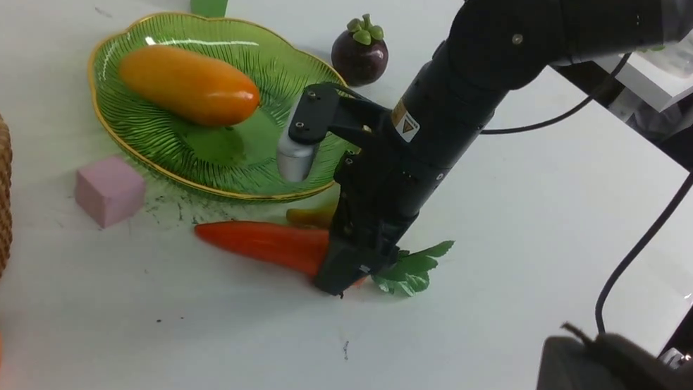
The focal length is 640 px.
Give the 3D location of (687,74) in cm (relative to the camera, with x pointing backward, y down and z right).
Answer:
(-108.9, -20.1, 56.9)

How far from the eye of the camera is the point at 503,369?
0.527 meters

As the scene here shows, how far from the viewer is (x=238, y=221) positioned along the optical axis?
0.507 m

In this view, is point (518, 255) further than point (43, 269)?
Yes

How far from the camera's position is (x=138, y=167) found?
0.527 meters

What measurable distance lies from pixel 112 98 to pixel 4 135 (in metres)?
0.198

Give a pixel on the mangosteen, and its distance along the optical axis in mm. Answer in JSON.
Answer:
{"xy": [360, 53], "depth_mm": 691}

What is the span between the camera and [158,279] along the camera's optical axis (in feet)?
1.528

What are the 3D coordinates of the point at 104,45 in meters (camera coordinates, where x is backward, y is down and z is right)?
(-0.569, -0.132, -0.214)

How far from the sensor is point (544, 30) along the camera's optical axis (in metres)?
0.352

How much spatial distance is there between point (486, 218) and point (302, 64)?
0.244 metres

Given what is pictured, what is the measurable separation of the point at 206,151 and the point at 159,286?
14.6 cm

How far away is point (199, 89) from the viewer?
543 millimetres

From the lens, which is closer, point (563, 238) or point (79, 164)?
point (79, 164)

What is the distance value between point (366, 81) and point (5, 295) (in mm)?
436

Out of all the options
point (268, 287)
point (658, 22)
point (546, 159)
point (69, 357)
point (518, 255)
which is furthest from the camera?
point (546, 159)

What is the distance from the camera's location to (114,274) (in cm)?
45.4

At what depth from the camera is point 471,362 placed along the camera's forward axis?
0.521 meters
